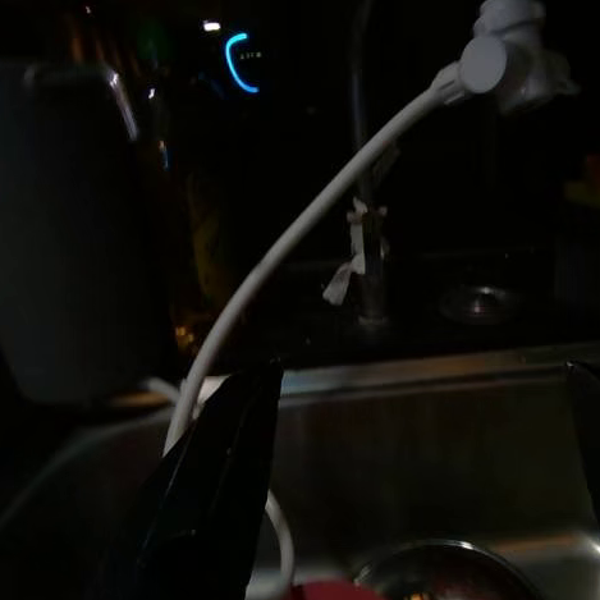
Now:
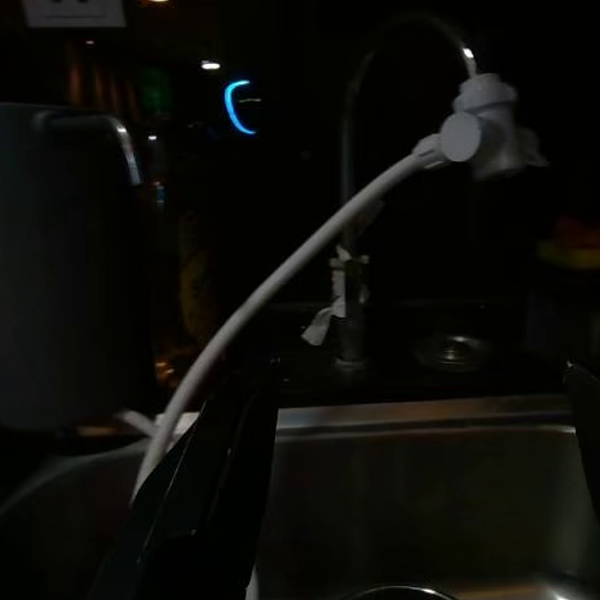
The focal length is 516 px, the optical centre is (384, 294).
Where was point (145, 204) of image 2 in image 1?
[148, 163]
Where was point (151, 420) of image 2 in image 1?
[175, 386]
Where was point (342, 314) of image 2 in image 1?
[362, 270]
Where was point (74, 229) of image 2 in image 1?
[78, 194]
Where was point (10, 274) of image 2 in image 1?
[17, 245]
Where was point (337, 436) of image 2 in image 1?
[364, 396]
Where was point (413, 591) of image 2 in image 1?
[449, 546]
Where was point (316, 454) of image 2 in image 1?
[344, 414]
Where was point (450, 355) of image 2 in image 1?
[477, 307]
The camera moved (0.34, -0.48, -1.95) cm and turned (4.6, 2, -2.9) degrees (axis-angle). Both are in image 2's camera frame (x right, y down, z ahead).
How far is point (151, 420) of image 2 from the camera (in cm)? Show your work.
Same point in image 1: (175, 386)
Lens distortion: small
Corrected for the turn = (175, 386) rotated by (-4.6, -2, 2.9) degrees = (144, 420)
Shift in x = 144 - 151 = -7 px, too small to triangulate
Estimated depth ~ 43.3 cm
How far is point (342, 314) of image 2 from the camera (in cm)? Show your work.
Same point in image 1: (362, 270)
Lens distortion: small
Corrected for the turn = (362, 270) rotated by (-4.6, -2, 2.9) degrees = (344, 310)
Shift in y = 310 - 314 = -4 px, too small to triangulate
Estimated depth ~ 45.3 cm
